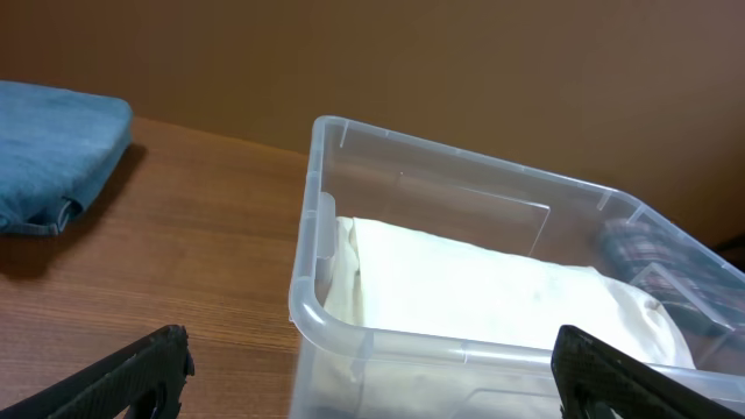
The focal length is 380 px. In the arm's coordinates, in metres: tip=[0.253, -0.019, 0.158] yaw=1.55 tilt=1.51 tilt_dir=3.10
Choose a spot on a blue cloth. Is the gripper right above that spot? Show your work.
Blue cloth: pixel (65, 137)
Going straight down, the gripper lands: below the picture
Error right in the picture ≈ -0.278 m
Error up in the picture ≈ 0.288 m
Picture right, in the arm's axes = (cos(yaw), sin(yaw)) = (cos(1.55), sin(1.55)) = (0.021, 1.000)
Picture up, in the arm's axes = (-sin(yaw), cos(yaw)) = (-1.000, 0.021)
Move = error right × picture right + error up × picture up = -0.278 × (0.021, 1.000) + 0.288 × (-1.000, 0.021) = (-0.294, -0.272) m
New position = tip + move = (0.253, -0.019) + (-0.294, -0.272) = (-0.041, -0.291) m
Distance to move = √((-0.294)² + (-0.272)²) = 0.401 m
Lined up (within 0.02 m)? 0.401 ≥ 0.02, so no
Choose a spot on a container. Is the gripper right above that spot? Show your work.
Container: pixel (410, 182)
Going straight down, the gripper lands: below the picture
Error right in the picture ≈ 0.065 m
Error up in the picture ≈ 0.304 m
Picture right, in the arm's axes = (cos(yaw), sin(yaw)) = (cos(1.55), sin(1.55)) = (0.021, 1.000)
Picture up, in the arm's axes = (-sin(yaw), cos(yaw)) = (-1.000, 0.021)
Move = error right × picture right + error up × picture up = 0.065 × (0.021, 1.000) + 0.304 × (-1.000, 0.021) = (-0.303, 0.071) m
New position = tip + move = (0.253, -0.019) + (-0.303, 0.071) = (-0.050, 0.052) m
Distance to move = √((-0.303)² + 0.071²) = 0.311 m
Lined up (within 0.02 m)? 0.311 ≥ 0.02, so no
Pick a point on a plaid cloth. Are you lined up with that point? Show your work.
Plaid cloth: pixel (637, 244)
Going straight down, the gripper lands: below the picture
Error right in the picture ≈ 0.331 m
Error up in the picture ≈ 0.283 m
Picture right, in the arm's axes = (cos(yaw), sin(yaw)) = (cos(1.55), sin(1.55)) = (0.021, 1.000)
Picture up, in the arm's axes = (-sin(yaw), cos(yaw)) = (-1.000, 0.021)
Move = error right × picture right + error up × picture up = 0.331 × (0.021, 1.000) + 0.283 × (-1.000, 0.021) = (-0.276, 0.337) m
New position = tip + move = (0.253, -0.019) + (-0.276, 0.337) = (-0.023, 0.318) m
Distance to move = √((-0.276)² + 0.337²) = 0.436 m
Lined up (within 0.02 m)? 0.436 ≥ 0.02, so no
